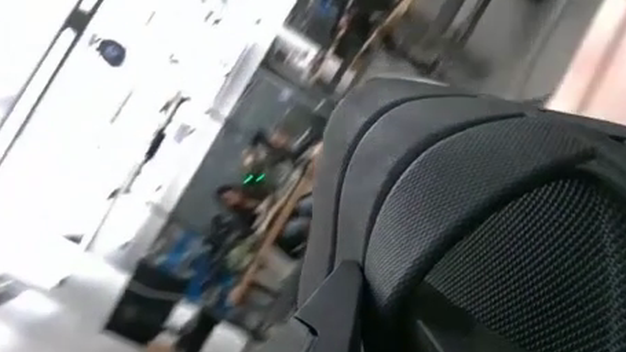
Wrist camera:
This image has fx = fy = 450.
From where the picture was taken, pixel (2, 114) is about eleven feet away.
Looking at pixel (178, 63) and pixel (468, 289), the camera sits closer to pixel (468, 289).
The real-world distance between the slide at (527, 259) and pixel (114, 145) is approximately fourteen feet.
The camera is separated from pixel (114, 145) by thirteen feet.
The range from the camera to pixel (207, 136) is thirteen feet.
